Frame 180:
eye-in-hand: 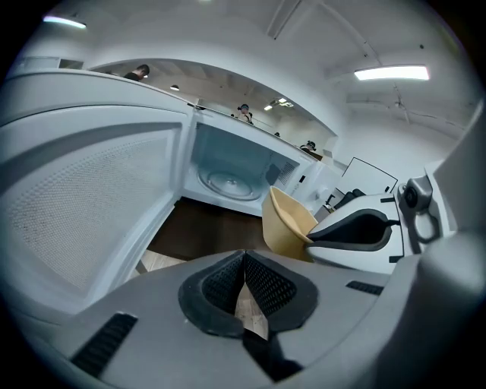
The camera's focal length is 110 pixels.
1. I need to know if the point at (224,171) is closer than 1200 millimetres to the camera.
Yes.
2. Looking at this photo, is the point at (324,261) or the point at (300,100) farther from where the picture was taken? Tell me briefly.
The point at (300,100) is further.
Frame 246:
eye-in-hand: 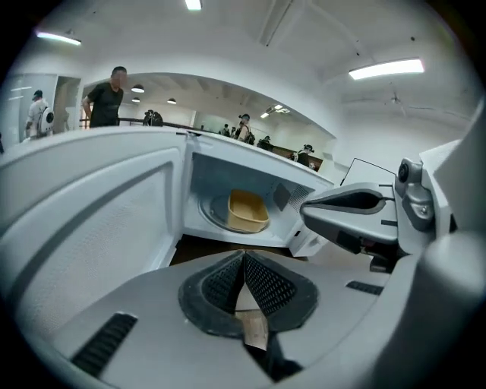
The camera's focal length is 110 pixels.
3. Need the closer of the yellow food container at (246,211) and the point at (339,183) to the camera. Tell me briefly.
The yellow food container at (246,211) is closer to the camera.
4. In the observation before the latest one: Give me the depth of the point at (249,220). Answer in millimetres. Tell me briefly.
It's 366 millimetres away.
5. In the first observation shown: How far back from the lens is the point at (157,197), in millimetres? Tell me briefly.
The camera is 199 millimetres from the point at (157,197).
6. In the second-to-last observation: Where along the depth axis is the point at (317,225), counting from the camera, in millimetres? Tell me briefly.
Estimated at 122 millimetres.
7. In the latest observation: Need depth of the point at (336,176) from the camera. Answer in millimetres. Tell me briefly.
The depth is 2594 millimetres.
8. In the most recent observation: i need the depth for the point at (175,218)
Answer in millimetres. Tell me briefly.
Approximately 210 millimetres.
